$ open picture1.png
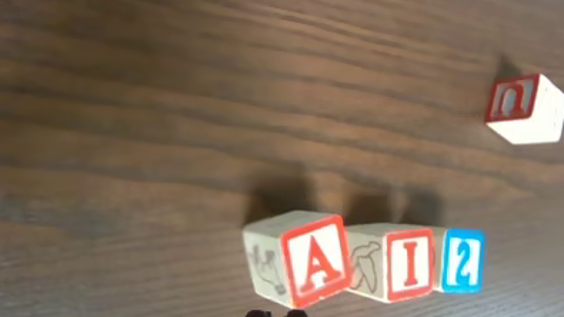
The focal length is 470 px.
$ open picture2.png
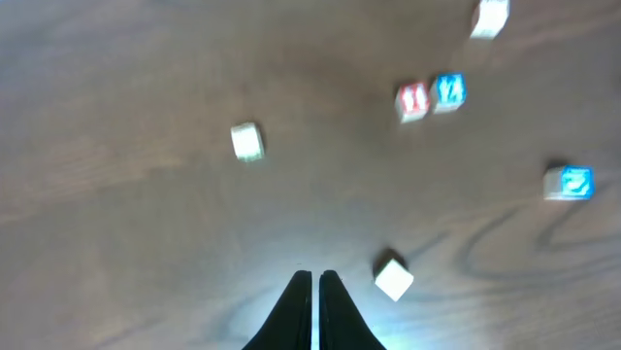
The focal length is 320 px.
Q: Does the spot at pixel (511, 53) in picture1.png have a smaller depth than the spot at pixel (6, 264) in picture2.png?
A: Yep
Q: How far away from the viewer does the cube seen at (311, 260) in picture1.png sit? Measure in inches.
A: 6.8 inches
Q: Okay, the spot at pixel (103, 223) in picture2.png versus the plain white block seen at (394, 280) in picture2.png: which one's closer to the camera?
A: The plain white block seen at (394, 280) in picture2.png
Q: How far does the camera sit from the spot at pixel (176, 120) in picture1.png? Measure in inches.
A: 7.1 inches
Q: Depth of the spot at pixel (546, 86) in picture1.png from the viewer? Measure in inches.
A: 10.4 inches
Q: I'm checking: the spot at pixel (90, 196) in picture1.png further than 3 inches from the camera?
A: Yep
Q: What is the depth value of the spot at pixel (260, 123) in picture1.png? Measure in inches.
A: 7.9 inches
